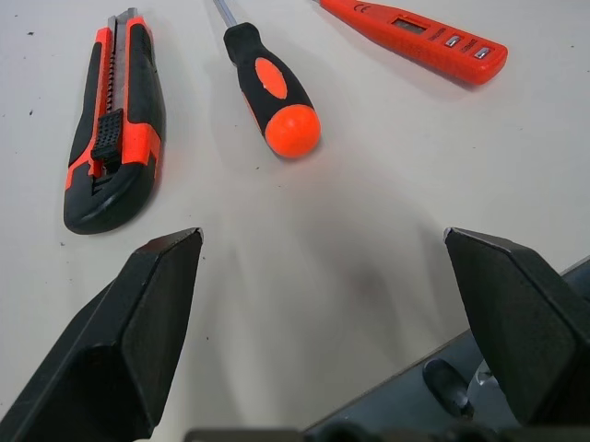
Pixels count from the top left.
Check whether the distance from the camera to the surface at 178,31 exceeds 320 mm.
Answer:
No
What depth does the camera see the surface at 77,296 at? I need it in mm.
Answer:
Approximately 127 mm
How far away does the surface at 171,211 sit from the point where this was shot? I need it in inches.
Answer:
Approximately 5.6 in
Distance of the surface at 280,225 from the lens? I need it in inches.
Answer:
Approximately 5.1 in
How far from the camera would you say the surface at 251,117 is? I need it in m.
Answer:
Approximately 0.162 m
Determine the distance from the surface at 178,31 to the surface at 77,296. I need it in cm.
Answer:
Approximately 16.2 cm
